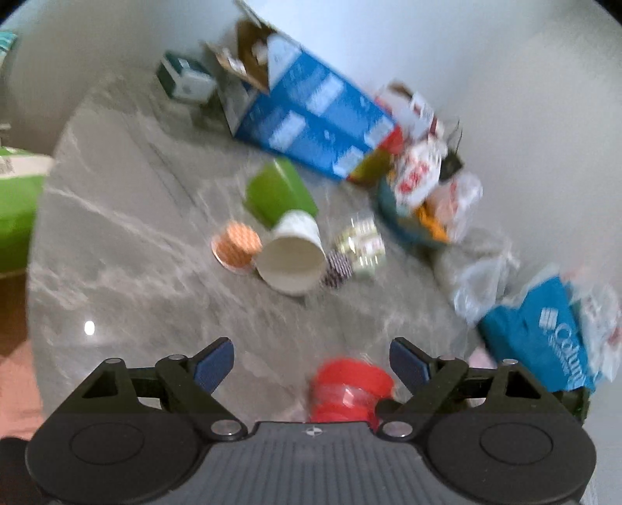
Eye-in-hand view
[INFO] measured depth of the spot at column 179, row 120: 398 mm
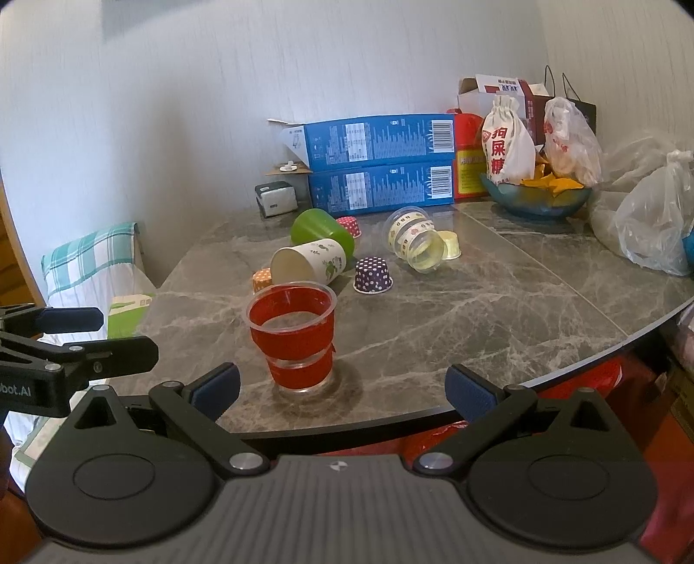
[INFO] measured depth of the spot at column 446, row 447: 61 mm
